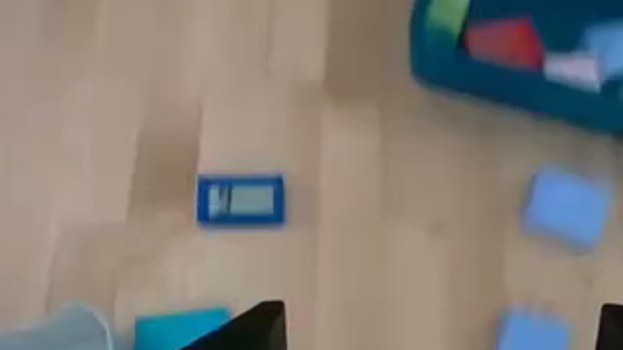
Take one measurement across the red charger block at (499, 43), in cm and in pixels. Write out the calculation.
Physical size ≈ 6.4 cm
Endpoints: (465, 43), (541, 43)
Size in pixels = 541 - 465 = 76 px
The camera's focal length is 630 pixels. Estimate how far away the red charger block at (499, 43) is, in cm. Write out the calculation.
Distance = focal length · physical size / size in pixels = 630 · 6.4 / 76 = 53.1 cm
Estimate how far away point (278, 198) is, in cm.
46.5
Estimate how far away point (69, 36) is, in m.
0.511
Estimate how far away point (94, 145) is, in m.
0.481
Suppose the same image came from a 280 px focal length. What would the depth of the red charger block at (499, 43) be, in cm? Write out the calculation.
Distance = focal length · physical size / size in pixels = 280 · 6.4 / 76 = 23.6 cm
